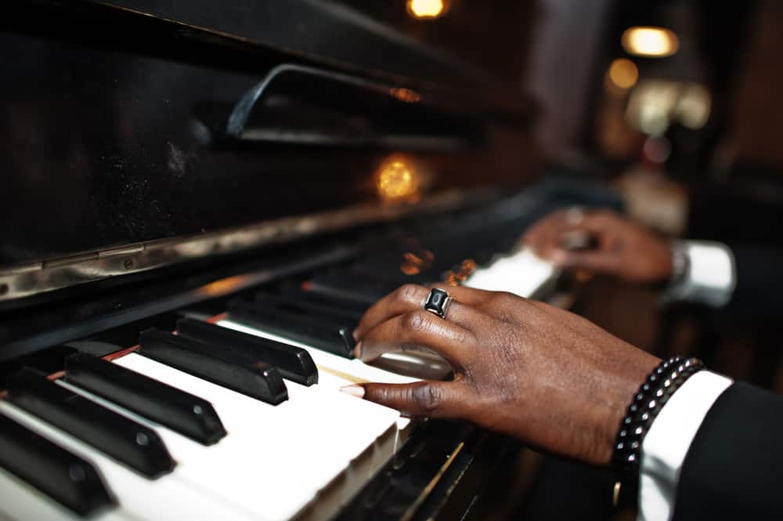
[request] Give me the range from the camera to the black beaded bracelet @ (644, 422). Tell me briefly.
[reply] It's 297 millimeters away.
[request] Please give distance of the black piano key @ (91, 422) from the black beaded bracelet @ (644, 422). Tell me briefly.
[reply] About 230 millimeters, straight-line.
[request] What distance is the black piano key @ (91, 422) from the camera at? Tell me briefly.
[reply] Its depth is about 243 millimeters.
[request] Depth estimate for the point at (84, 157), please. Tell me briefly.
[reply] Approximately 294 millimeters.
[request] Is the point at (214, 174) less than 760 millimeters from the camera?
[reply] yes
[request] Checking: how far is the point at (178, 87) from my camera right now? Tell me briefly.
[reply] It's roughly 342 millimeters from the lens.
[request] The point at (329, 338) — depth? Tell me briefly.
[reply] The point at (329, 338) sits about 332 millimeters away.
